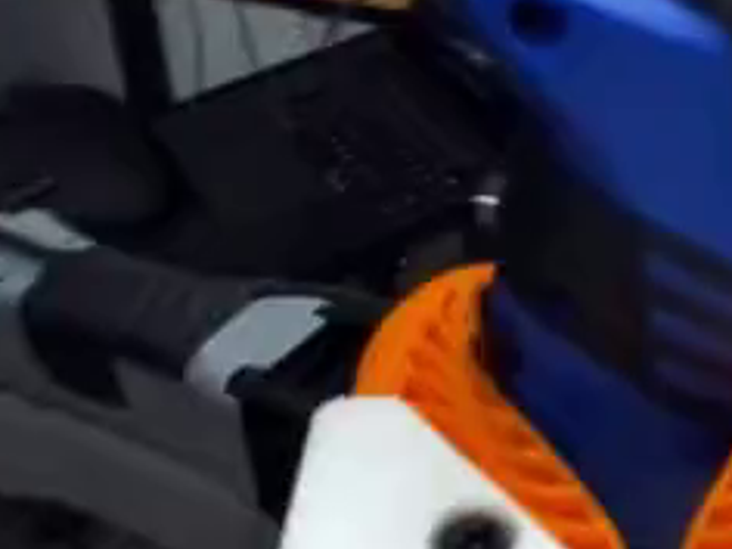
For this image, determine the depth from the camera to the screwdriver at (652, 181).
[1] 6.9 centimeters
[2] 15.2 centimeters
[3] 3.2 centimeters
[2] 15.2 centimeters

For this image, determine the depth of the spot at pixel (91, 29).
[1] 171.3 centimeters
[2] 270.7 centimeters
[2] 270.7 centimeters

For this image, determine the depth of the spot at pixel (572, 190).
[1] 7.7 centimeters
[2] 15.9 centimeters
[2] 15.9 centimeters

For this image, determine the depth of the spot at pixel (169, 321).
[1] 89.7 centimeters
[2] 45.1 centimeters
[2] 45.1 centimeters

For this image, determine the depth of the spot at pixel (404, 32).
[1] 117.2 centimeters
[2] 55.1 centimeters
[1] 117.2 centimeters

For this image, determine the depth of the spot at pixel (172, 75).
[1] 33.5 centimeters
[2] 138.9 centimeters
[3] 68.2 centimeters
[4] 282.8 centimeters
[4] 282.8 centimeters

